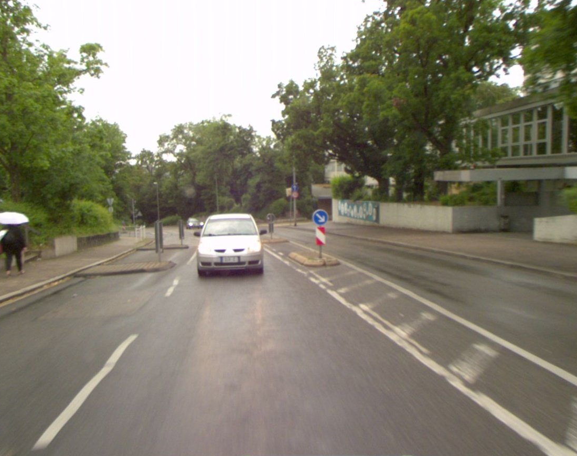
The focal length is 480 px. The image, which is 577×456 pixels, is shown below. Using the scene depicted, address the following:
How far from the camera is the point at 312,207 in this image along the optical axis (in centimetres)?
6688

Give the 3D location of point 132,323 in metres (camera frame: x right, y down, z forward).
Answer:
(-2.50, 1.51, 7.42)

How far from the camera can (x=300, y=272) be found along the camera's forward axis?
41.4ft

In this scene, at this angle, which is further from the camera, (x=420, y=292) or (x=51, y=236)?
(x=51, y=236)

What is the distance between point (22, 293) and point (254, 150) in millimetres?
58791

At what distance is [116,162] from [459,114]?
56.7 meters

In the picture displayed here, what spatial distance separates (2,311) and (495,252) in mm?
12649

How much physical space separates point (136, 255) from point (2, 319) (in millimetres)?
12670

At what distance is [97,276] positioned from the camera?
12.8m

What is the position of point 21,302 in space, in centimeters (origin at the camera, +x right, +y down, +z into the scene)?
(-571, 158, 971)

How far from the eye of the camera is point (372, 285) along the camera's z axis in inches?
400

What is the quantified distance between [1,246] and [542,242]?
16470mm

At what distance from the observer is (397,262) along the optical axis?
13966mm

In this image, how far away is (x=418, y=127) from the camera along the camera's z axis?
2598 cm

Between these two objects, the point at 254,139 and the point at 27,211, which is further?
the point at 254,139

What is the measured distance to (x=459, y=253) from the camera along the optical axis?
14403mm

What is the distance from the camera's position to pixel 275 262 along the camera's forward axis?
15263 mm

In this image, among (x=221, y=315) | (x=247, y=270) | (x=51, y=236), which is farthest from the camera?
(x=51, y=236)

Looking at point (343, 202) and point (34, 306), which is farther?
point (343, 202)

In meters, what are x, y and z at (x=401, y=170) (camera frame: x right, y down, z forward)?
(6.40, -3.35, 28.39)

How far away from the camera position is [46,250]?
17.3 metres

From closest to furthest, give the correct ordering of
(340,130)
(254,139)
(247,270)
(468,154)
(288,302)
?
(288,302)
(247,270)
(468,154)
(340,130)
(254,139)

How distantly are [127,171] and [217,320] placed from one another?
2809 inches
